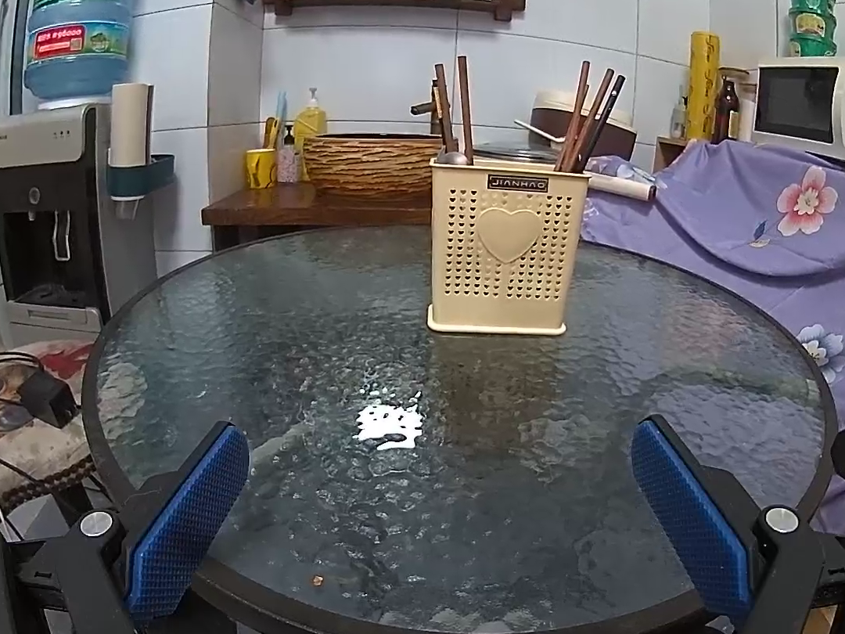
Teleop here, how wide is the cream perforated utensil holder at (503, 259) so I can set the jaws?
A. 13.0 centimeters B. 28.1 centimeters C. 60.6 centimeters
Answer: A.
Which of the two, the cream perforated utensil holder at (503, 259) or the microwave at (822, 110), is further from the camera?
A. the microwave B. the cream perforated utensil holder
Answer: A.
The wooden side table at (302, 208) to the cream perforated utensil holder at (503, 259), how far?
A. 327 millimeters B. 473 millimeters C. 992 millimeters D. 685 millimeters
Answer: D.
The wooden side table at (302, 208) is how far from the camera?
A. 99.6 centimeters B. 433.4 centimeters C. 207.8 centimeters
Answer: A.
